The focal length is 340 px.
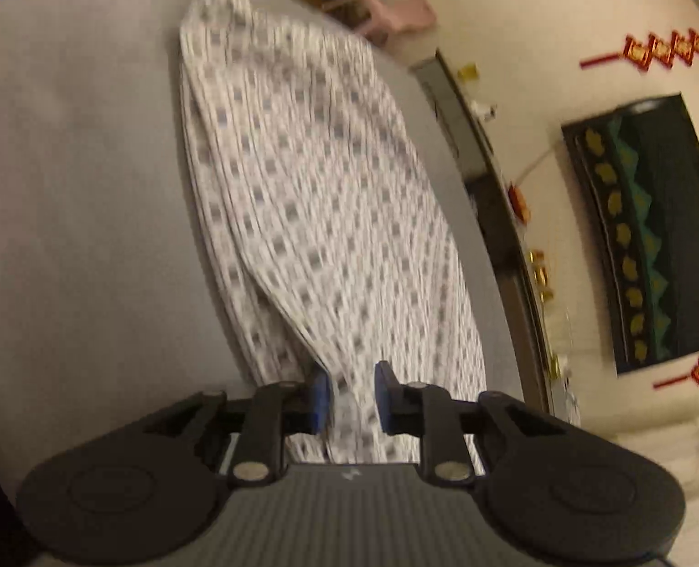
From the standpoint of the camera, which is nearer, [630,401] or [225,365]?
[225,365]

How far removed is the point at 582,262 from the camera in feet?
5.07

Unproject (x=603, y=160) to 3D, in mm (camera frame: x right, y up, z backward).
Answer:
(1284, 631, -1258)

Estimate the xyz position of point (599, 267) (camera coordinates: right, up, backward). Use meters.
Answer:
(1.387, 0.099, -1.488)

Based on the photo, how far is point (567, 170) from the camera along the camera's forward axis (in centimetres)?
147.6

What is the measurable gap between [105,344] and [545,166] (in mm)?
1974

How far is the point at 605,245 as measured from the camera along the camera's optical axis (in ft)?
4.50

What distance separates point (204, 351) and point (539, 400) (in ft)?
5.94

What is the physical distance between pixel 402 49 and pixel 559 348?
206.6cm

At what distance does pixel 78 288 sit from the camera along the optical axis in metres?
0.09

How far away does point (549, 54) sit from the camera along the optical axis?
1.32m

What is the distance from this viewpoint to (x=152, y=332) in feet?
0.36

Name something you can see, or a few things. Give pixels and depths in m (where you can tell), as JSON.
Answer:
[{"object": "pink stool", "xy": [396, 15]}, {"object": "low dark cabinet", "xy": [487, 201], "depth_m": 1.613}, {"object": "dark framed panel", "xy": [646, 229]}]

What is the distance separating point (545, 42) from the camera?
1299 mm

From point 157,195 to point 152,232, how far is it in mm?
17

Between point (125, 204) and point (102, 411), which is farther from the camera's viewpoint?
point (125, 204)

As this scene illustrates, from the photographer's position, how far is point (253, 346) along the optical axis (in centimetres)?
13.3
